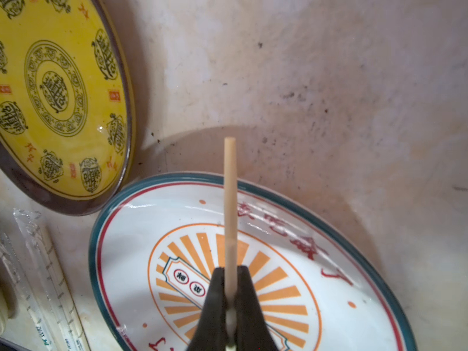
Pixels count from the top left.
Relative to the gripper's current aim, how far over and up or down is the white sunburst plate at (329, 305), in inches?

Adjust 2.2 inches to the right and 0.9 inches down.

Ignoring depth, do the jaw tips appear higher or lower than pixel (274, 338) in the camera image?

In the camera image, the jaw tips appear higher than pixel (274, 338).

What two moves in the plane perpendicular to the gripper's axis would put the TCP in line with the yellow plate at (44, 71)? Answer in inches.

To line the gripper up with the yellow plate at (44, 71) in its own frame, it should move 4.9 inches to the left and 3.4 inches up.

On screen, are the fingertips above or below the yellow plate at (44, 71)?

In the photo, the fingertips are below the yellow plate at (44, 71).

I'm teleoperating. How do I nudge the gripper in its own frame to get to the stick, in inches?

0.0 inches to the left, 0.9 inches up and 0.2 inches back in the hand's frame.

